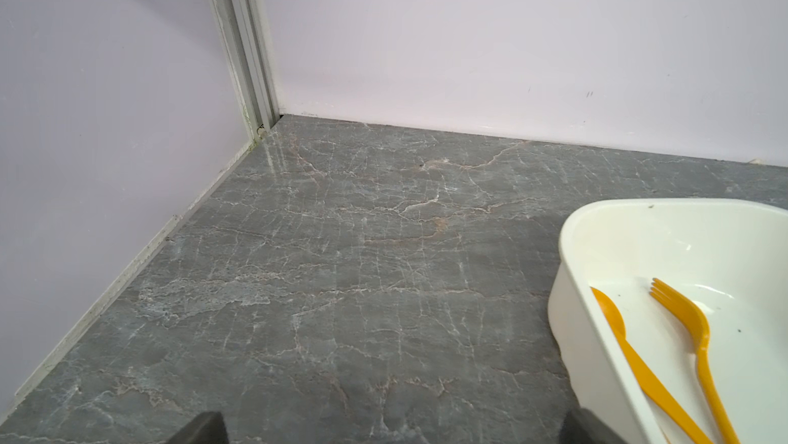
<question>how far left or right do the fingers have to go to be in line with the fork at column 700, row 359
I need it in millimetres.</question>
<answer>182 millimeters right</answer>
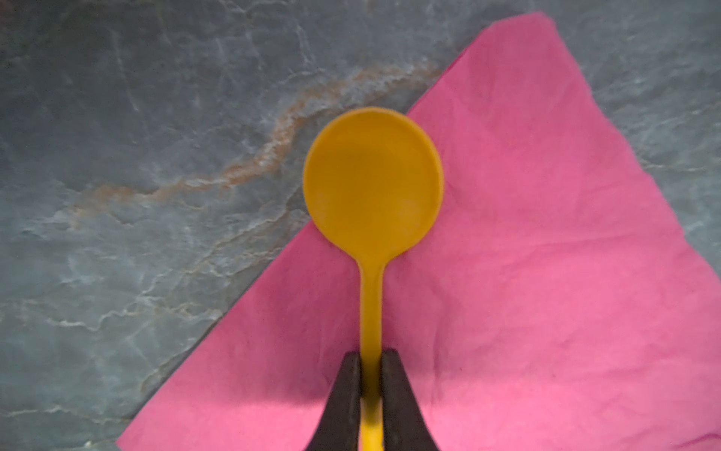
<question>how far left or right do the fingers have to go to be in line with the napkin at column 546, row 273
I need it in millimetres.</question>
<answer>67 millimeters right</answer>
